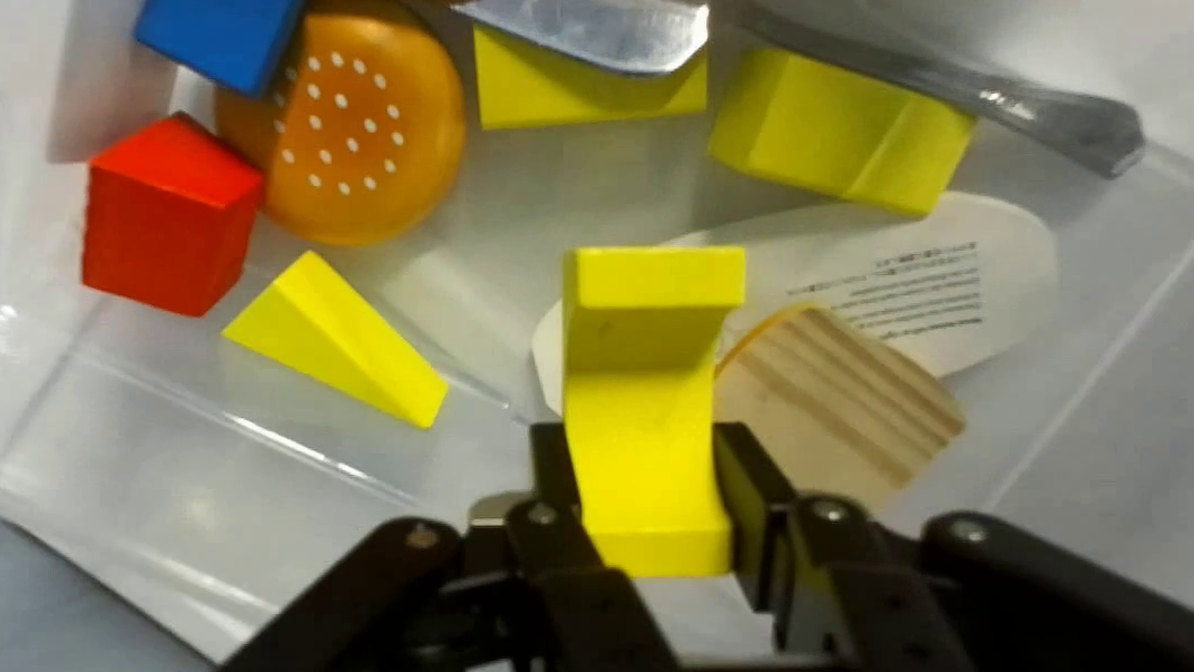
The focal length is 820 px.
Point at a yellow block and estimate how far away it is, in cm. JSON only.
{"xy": [645, 408], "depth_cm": 16.9}
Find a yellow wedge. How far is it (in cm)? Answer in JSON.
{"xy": [336, 340], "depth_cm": 23.6}
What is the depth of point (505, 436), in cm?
28.1
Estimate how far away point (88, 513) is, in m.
0.331
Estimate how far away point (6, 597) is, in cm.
32.1
